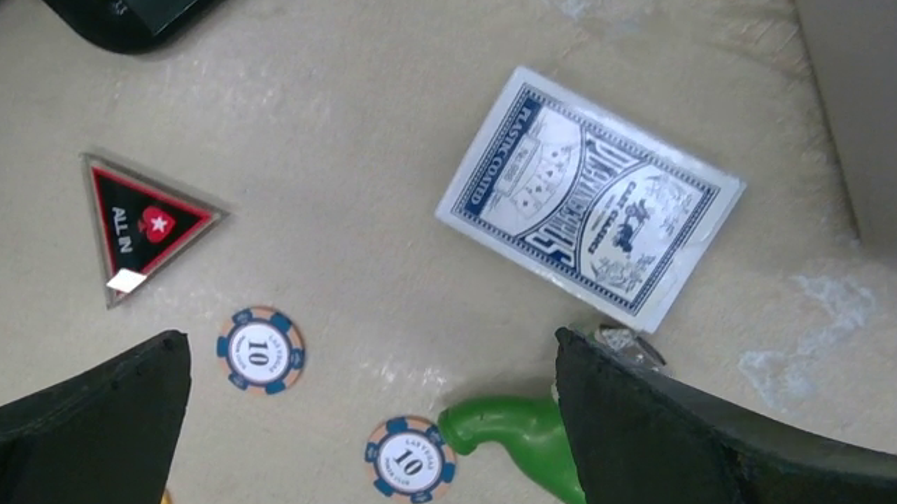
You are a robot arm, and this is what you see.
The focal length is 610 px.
1. the depth at the green faucet?
24.0 centimeters.
2. please estimate depth for the triangle marker
26.6 centimeters.
3. gripper aperture needed for the blue deck?
6.5 centimeters.
